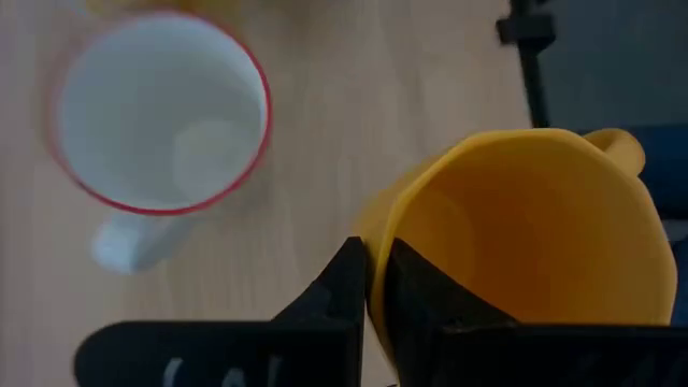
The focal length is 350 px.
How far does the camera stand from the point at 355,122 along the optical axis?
0.273 m

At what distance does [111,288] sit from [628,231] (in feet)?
1.030

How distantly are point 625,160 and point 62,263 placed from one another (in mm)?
342

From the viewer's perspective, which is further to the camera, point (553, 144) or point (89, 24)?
point (89, 24)

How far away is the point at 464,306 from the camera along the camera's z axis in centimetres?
6.4

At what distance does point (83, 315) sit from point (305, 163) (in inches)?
7.91

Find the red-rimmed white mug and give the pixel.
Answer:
[161,113]

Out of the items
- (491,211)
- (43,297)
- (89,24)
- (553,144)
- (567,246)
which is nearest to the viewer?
(553,144)

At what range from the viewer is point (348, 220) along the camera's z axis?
0.276 m

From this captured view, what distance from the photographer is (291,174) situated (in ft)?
0.878

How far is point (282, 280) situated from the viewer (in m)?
0.263

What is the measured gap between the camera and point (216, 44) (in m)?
0.148

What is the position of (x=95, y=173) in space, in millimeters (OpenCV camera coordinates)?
(-97, -9, 133)

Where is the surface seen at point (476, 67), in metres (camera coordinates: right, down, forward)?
(0.124, -0.124, 0.330)

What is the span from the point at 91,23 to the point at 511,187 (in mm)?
340

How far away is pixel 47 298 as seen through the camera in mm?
255

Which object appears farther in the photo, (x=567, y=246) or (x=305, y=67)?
(x=305, y=67)

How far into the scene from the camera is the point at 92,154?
0.444 ft
